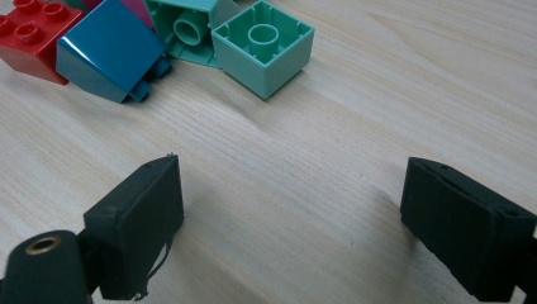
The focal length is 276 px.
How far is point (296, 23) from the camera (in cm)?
12.1
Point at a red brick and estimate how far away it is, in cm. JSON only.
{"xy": [32, 29], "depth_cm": 12.3}
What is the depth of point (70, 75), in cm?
12.3
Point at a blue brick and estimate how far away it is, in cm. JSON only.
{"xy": [108, 57], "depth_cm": 11.2}
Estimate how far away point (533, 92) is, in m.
0.131
